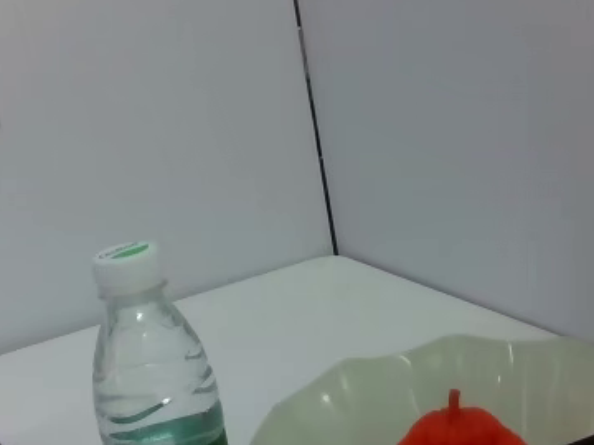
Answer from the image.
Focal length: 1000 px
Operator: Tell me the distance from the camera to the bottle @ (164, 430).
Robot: 45.8 centimeters.
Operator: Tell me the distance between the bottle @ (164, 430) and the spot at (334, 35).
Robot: 53.1 centimeters.
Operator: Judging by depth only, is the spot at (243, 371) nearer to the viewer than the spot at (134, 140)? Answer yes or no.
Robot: Yes.
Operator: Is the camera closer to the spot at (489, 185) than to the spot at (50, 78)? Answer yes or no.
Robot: Yes.
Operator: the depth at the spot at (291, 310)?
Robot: 87.8 centimeters.
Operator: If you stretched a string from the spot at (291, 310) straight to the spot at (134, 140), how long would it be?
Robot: 21.2 centimeters.
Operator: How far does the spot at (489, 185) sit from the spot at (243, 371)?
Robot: 23.3 centimeters.
